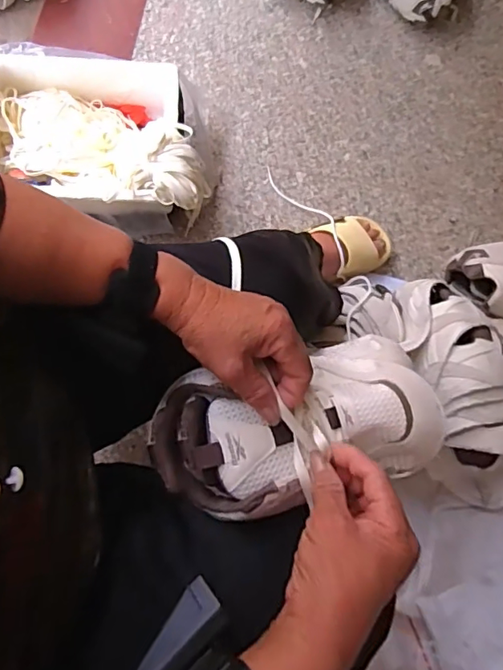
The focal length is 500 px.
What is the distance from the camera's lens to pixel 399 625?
0.887 m

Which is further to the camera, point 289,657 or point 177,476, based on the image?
point 177,476

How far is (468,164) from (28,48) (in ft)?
2.844

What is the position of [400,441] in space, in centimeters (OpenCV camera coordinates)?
(10.6, 6.8, 44.8)

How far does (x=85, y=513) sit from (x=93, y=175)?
0.527 metres

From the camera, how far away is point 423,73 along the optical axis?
3.334ft

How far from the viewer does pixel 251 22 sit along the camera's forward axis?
37.54 inches

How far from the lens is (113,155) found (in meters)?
0.754

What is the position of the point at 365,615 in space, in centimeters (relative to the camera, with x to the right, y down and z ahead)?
(5.8, 15.0, 36.6)

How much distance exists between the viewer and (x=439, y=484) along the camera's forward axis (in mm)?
933

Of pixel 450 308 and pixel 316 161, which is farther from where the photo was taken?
pixel 316 161

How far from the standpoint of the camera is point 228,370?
0.381 metres

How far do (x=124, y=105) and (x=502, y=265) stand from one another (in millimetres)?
683

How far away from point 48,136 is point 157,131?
181 millimetres

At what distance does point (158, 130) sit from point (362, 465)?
0.590 meters

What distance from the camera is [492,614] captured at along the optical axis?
89.2 cm

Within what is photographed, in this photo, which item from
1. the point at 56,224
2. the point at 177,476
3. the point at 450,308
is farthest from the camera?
the point at 450,308

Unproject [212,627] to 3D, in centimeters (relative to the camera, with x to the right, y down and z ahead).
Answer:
(-3.2, 16.8, 36.9)

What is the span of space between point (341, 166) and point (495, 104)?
36.6cm

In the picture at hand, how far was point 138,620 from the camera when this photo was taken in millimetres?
395

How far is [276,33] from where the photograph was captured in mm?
961

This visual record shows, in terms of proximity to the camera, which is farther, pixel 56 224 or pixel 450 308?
pixel 450 308

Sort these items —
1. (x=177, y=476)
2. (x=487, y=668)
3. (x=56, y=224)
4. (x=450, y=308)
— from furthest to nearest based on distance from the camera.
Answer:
(x=487, y=668), (x=450, y=308), (x=177, y=476), (x=56, y=224)
